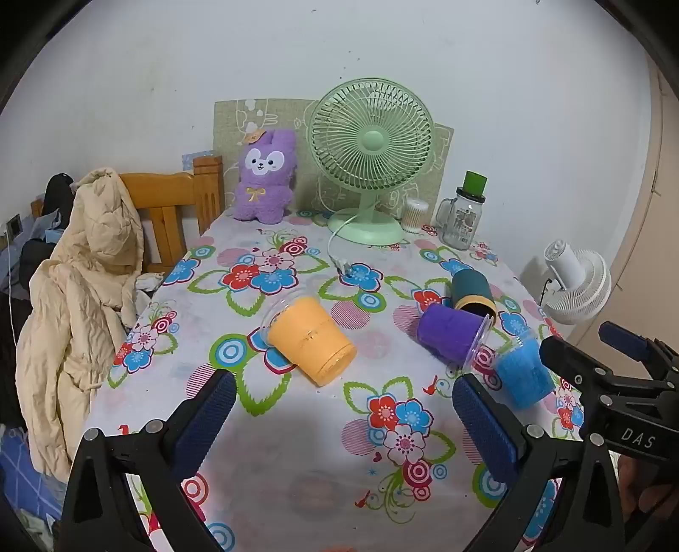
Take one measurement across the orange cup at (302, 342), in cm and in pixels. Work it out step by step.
Actual size ≈ 6.4 cm
Endpoints: (284, 357), (333, 319)
Size in the image = √((333 − 284)² + (357 − 319)²) = 62 px
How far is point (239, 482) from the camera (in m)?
0.166
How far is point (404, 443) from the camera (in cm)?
21.5
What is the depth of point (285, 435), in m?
0.210
